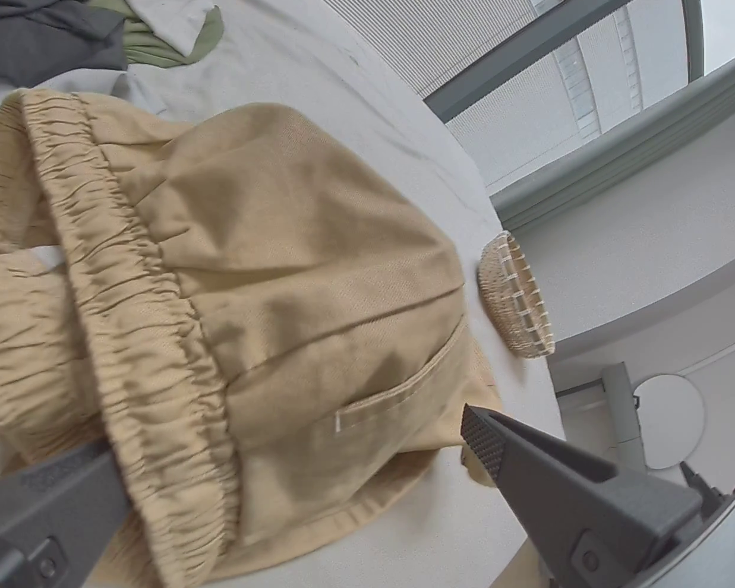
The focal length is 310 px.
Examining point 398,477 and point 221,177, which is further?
point 398,477

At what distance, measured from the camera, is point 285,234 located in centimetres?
10.3

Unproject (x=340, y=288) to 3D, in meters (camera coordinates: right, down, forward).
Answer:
(-0.008, -0.002, 0.092)

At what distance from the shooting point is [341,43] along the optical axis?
596mm

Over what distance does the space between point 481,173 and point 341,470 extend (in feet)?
6.236

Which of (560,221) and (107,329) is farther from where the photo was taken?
(560,221)

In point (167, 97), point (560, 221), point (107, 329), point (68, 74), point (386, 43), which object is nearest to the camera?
point (107, 329)

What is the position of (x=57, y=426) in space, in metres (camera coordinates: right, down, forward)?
(-0.088, 0.043, 0.059)

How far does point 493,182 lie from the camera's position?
1785 mm

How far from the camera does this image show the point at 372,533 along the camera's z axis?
0.197 m

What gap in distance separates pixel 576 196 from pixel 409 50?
1.358 meters

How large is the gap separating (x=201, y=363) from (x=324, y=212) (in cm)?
6.8

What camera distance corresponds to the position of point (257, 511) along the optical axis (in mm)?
87

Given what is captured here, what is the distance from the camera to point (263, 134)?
0.109 m

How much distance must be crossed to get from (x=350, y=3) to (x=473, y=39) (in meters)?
0.570

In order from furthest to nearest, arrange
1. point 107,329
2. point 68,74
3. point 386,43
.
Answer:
point 386,43
point 68,74
point 107,329

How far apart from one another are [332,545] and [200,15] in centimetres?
46.4

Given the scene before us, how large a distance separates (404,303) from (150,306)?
0.080 metres

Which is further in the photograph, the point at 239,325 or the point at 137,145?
the point at 137,145

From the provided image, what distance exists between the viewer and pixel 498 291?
544mm

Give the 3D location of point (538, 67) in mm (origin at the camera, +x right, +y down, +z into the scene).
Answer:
(833, -998, 1125)

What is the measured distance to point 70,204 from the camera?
0.074 meters

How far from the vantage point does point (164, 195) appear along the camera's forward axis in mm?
90
